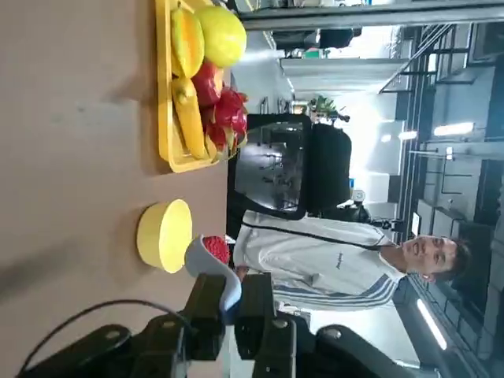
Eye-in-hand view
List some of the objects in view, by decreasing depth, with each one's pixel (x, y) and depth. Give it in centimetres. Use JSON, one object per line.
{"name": "green potted plant", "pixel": [320, 105], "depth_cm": 625.7}
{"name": "black office chair", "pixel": [290, 167], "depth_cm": 143.5}
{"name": "yellow banana", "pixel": [212, 150], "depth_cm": 62.3}
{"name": "red dragon fruit", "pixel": [225, 123], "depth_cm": 59.8}
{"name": "yellow tray", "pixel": [172, 150], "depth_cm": 55.4}
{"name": "yellow green pomelo", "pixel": [224, 35], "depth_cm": 53.9}
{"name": "red apple", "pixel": [208, 82], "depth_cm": 53.7}
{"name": "yellow cup", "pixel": [164, 230], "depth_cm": 50.0}
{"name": "yellow banana", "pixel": [184, 95], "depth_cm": 44.4}

